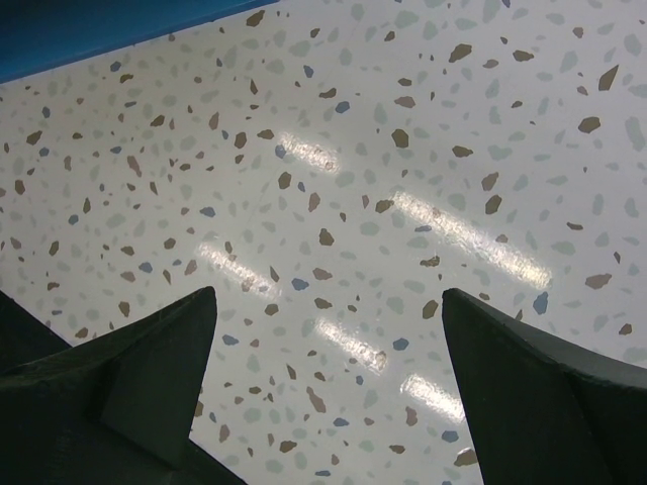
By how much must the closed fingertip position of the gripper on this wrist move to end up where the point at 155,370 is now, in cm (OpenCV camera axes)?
(-4.2, 1.2, -5.1)

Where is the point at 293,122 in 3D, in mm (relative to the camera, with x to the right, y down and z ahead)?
(-41, -137, 432)

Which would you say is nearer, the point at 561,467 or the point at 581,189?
the point at 561,467

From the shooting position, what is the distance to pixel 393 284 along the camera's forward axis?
40.4 centimetres

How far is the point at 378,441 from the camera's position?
0.40m

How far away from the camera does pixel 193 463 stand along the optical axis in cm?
44.5

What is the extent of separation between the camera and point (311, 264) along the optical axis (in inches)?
16.67

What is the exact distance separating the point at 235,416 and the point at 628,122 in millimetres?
491

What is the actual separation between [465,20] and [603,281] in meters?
0.28

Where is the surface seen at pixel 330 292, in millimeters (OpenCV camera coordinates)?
(-1, 46, 418)

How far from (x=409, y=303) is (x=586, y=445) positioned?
33.7cm

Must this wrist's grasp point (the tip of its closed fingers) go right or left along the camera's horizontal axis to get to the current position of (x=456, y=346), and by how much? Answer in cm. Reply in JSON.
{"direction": "right", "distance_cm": 4.3}

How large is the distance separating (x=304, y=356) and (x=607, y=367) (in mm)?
368

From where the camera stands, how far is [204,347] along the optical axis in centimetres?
13.5

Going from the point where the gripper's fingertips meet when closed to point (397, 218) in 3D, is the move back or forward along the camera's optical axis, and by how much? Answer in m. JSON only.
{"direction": "forward", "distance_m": 0.255}

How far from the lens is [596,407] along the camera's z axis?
0.06 metres

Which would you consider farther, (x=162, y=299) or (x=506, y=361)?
(x=162, y=299)

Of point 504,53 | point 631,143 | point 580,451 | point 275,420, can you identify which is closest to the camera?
point 580,451

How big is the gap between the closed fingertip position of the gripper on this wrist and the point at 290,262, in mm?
282

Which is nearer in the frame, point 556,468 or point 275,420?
point 556,468

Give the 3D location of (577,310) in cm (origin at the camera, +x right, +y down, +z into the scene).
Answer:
(22.9, 5.8, 36.6)

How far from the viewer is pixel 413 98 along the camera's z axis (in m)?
0.40

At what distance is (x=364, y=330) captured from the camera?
0.41 meters

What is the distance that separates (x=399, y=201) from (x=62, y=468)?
36.7cm

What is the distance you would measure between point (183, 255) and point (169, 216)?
0.160 ft

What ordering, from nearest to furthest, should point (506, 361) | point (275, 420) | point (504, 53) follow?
point (506, 361) → point (504, 53) → point (275, 420)

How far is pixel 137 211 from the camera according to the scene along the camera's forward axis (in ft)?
1.55
